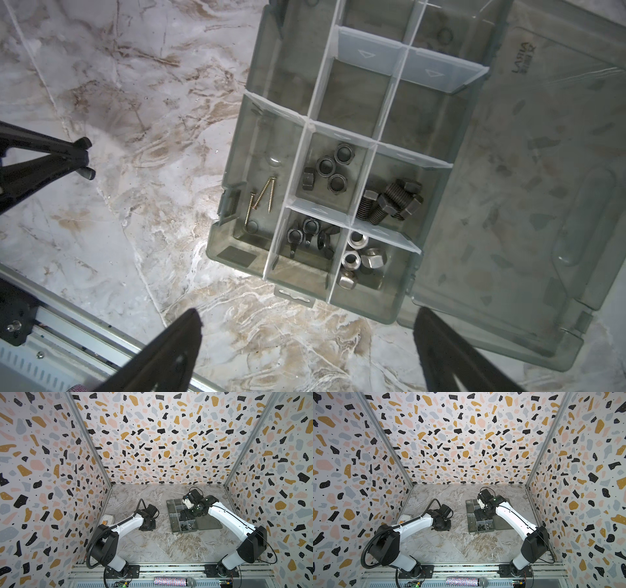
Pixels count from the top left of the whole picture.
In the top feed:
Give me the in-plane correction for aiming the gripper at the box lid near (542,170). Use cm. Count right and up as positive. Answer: 24.4, 0.7
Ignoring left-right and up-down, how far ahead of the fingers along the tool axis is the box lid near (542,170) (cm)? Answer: 14.9
